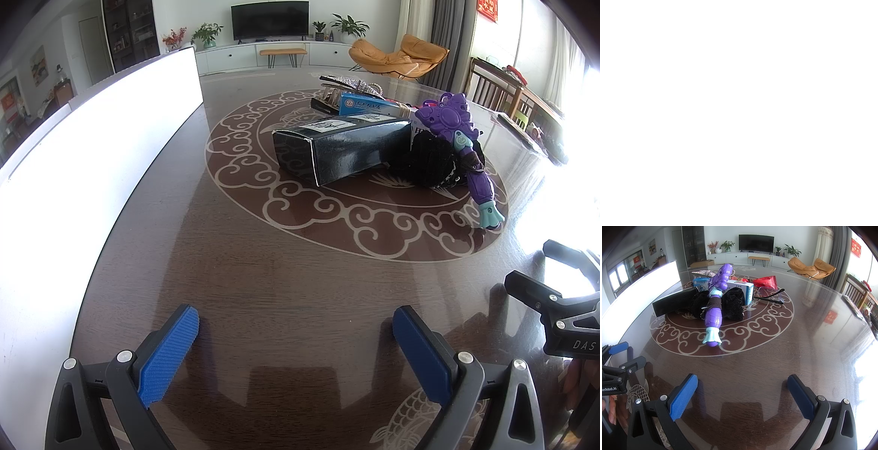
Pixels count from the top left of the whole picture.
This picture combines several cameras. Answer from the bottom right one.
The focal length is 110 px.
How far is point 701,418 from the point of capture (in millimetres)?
87

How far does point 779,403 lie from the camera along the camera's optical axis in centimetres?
9.8

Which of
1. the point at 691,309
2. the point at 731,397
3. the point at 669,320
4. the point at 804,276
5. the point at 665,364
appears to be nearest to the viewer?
the point at 731,397

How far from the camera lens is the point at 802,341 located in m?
0.148

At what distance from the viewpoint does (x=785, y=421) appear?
0.277 feet

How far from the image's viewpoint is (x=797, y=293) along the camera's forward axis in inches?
9.90

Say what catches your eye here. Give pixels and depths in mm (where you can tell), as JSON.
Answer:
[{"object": "purple toy", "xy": [716, 301], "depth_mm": 131}, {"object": "blue-and-white carton", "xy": [741, 286]}, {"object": "red packet", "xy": [765, 281], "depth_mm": 228}, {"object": "black velvet pouch", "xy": [733, 303], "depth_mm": 143}]

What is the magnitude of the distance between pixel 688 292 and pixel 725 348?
0.400 ft

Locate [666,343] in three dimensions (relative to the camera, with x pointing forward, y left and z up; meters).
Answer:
(0.145, 0.125, 0.001)

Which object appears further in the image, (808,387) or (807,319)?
(807,319)

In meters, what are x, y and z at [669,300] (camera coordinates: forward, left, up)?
(0.153, 0.135, 0.082)

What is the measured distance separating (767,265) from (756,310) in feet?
8.816

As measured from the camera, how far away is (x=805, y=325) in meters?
0.170

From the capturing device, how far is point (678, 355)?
133 millimetres

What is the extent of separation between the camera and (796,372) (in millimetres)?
119

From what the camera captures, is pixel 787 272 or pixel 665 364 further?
pixel 787 272

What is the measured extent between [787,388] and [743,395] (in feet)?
0.171

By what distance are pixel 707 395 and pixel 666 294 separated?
35.6 cm
